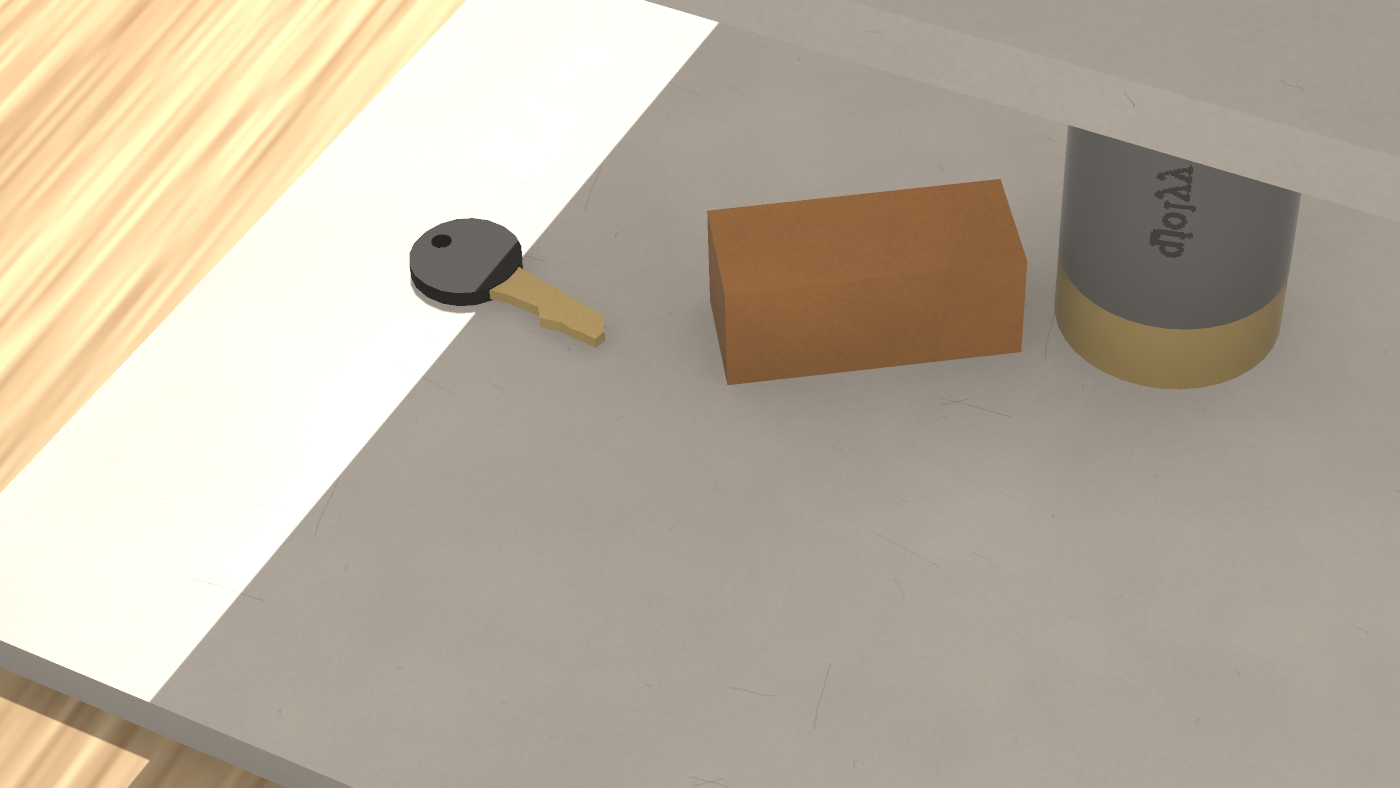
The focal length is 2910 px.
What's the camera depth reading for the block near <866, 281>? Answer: 52.2 centimetres.
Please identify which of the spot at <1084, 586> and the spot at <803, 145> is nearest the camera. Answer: The spot at <1084, 586> is closer.
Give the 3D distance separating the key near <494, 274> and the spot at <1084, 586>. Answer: Approximately 13.1 centimetres.
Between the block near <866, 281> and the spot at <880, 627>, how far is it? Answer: The distance is about 6.7 centimetres.
